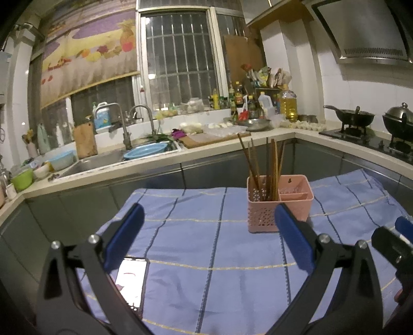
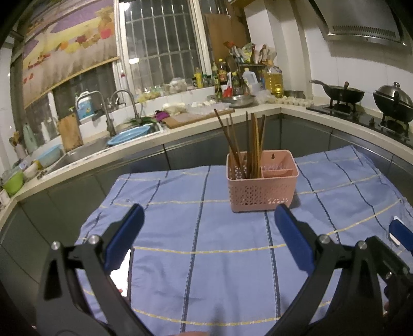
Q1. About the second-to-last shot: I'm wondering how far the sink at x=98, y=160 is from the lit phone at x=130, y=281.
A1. roughly 91.8 cm

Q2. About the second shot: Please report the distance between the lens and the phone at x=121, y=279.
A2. roughly 23.0 cm

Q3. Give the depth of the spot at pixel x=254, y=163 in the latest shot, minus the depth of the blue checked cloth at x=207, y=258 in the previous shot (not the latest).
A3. 6.3 cm

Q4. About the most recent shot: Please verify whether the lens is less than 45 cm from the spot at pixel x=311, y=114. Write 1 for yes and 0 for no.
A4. 0

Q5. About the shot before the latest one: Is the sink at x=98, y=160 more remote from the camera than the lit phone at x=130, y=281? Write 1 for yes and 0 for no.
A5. 1

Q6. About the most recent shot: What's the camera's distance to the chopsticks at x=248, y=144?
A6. roughly 38.5 cm

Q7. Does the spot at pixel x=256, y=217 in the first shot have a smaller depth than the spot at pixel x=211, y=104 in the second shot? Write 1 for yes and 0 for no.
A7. 1

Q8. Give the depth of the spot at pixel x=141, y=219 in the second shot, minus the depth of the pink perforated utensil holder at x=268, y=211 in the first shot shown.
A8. -23.5 cm

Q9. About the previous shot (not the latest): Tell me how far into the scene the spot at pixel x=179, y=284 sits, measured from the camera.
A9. roughly 25.2 cm

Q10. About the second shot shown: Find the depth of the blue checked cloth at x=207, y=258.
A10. roughly 28.0 cm

